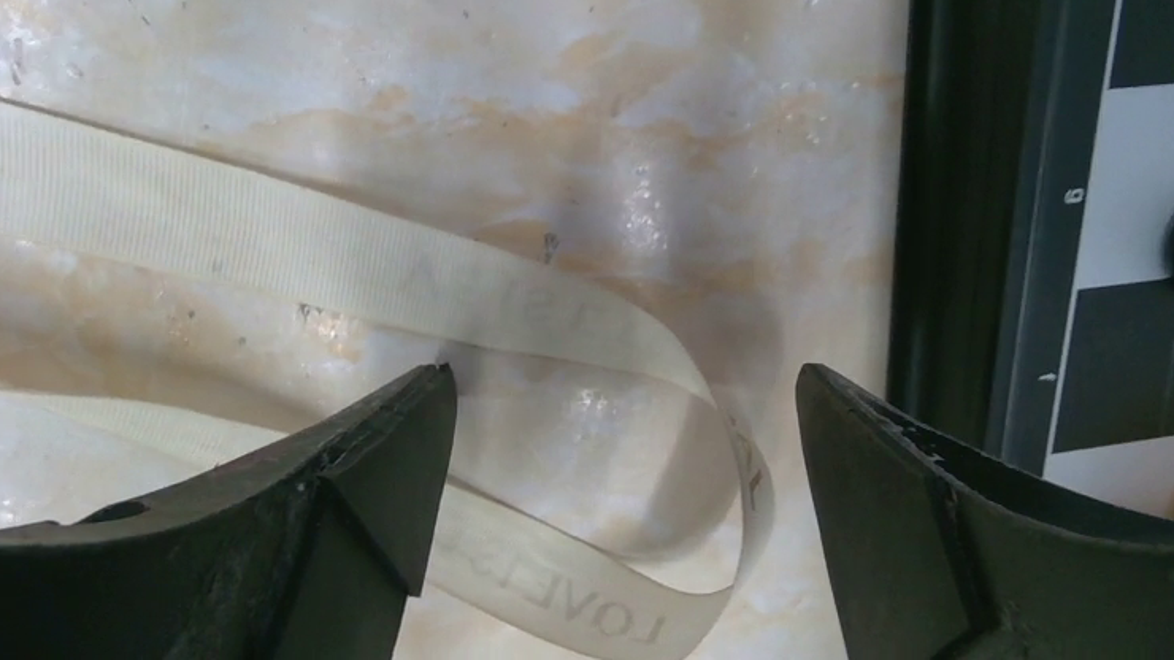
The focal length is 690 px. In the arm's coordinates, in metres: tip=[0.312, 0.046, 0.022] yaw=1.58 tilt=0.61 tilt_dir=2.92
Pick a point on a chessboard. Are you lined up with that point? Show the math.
Chessboard: at (1173, 386)
Spot straight below the gripper: (614, 363)
Error right in the picture ≈ 0.108 m
Error up in the picture ≈ 0.005 m, after correcting for the viewing angle (in raw pixels, the point is below the landing spot)
Picture right, in the arm's axes = (cos(yaw), sin(yaw)) = (cos(1.58), sin(1.58)) = (-0.009, 1.000)
Picture up, in the arm's axes = (-sin(yaw), cos(yaw)) = (-1.000, -0.009)
Move = error right * picture right + error up * picture up = 0.108 * (-0.009, 1.000) + 0.005 * (-1.000, -0.009) = (-0.006, 0.108) m
Goal = tip + move = (0.312, 0.046) + (-0.006, 0.108) = (0.306, 0.154) m
Distance to move = sqrt((-0.006)^2 + 0.108^2) = 0.108 m
Lined up (within 0.02 m)? 0.108 >= 0.02, so no
